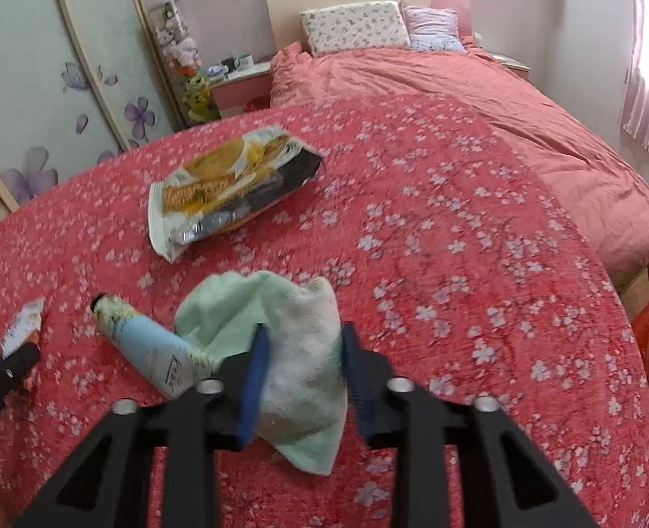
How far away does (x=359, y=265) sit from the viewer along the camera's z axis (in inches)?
6.03

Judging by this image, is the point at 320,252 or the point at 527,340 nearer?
the point at 527,340

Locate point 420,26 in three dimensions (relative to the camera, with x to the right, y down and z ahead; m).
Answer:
(0.666, -1.555, 1.341)

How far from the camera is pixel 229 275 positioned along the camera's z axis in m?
0.129

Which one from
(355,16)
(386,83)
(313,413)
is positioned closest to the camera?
(313,413)

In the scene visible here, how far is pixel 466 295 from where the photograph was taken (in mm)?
134

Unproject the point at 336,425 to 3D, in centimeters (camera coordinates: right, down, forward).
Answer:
(0.5, 5.7, 9.1)

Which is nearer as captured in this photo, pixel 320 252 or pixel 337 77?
pixel 320 252

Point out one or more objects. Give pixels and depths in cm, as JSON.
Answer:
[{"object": "foil bag", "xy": [227, 184], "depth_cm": 18.3}, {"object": "tube", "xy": [148, 344], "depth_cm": 11.2}, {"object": "green cloth", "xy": [293, 330], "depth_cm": 10.4}]

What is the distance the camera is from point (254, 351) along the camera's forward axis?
0.301ft

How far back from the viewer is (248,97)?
1539 mm

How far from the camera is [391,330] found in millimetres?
129

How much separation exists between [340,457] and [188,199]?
0.182 m

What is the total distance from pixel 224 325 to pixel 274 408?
0.047 meters

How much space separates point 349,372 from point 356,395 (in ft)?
0.039

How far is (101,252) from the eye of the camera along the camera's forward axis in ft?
0.617

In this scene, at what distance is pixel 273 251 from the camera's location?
0.166 metres

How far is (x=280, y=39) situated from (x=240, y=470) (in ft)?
6.808
